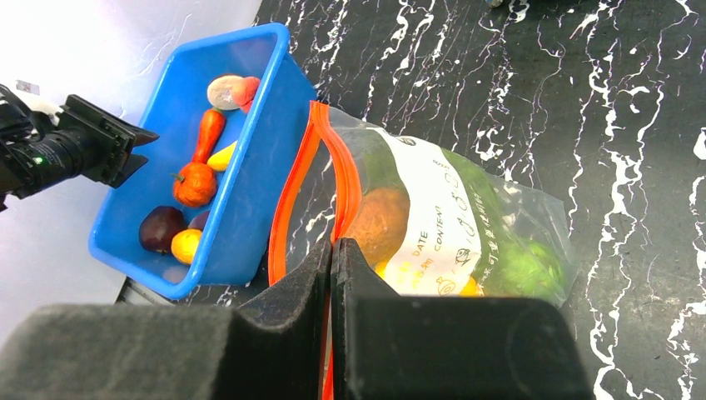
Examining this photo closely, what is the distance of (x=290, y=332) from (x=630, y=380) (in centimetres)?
34.8

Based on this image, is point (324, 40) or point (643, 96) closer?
point (643, 96)

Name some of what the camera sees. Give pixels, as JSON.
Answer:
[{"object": "red-orange zipper", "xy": [287, 197]}]

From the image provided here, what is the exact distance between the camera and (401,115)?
1.623 feet

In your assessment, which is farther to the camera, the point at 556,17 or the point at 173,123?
the point at 173,123

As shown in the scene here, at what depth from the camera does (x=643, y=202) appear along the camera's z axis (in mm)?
321

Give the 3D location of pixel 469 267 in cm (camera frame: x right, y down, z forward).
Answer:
(6.3, 3.5, 19.5)

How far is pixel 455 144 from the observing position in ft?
1.436

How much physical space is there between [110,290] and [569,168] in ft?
2.570

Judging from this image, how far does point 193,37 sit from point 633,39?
722 millimetres

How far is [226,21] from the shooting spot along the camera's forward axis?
2.515 feet

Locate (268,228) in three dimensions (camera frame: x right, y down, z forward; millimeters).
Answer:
(-126, 37, 537)

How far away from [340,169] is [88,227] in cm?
66.0

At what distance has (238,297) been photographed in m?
0.541

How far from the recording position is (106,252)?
0.544m

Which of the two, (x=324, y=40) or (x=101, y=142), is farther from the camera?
(x=324, y=40)

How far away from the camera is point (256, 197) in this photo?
49.6cm

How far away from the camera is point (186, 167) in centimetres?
62.8
